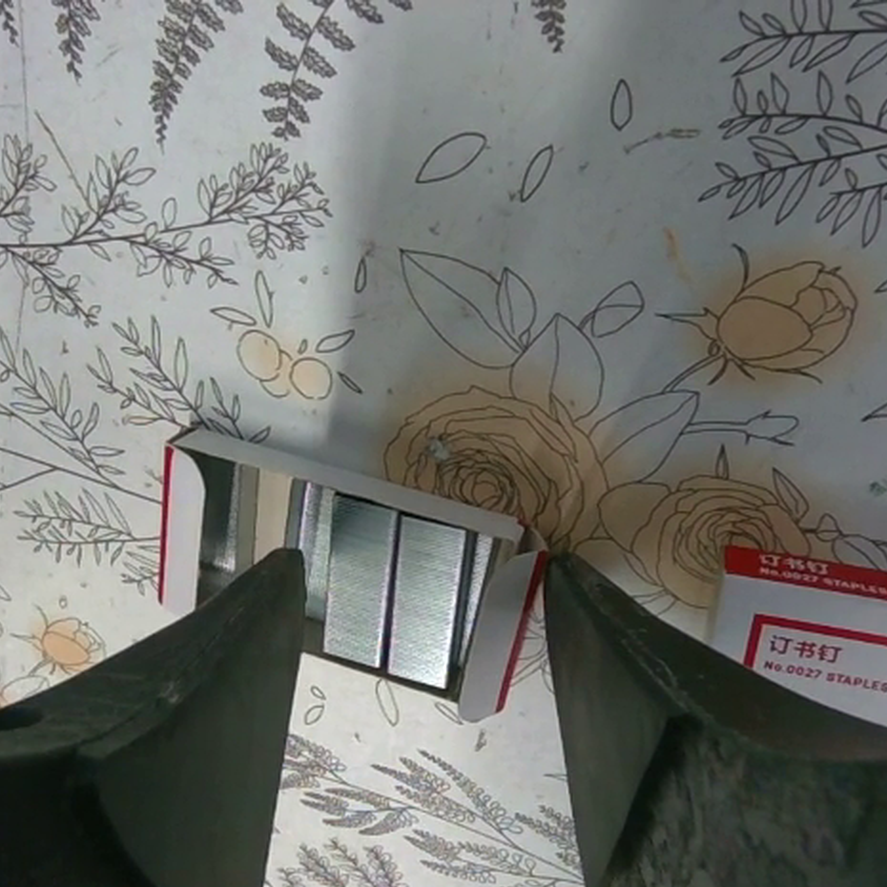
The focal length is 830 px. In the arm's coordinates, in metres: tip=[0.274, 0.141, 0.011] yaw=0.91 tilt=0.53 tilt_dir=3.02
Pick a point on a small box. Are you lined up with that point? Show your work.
Small box: pixel (422, 563)
Where the gripper would land: (422, 568)
Error right in the picture ~ 0.000 m
Error up in the picture ~ 0.001 m
Picture right, in the arm's axes = (cos(yaw), sin(yaw)) = (cos(0.91), sin(0.91)) = (0.614, 0.790)
Picture up, in the arm's axes = (-sin(yaw), cos(yaw)) = (-0.790, 0.614)
Move = error right * picture right + error up * picture up = 0.000 * (0.614, 0.790) + 0.001 * (-0.790, 0.614) = (-0.001, 0.001) m
Goal = tip + move = (0.274, 0.141) + (-0.001, 0.001) = (0.273, 0.142) m
Distance to move = sqrt((-0.001)**2 + 0.001**2) = 0.001 m
Lined up (within 0.02 m)? 0.001 < 0.02, so yes
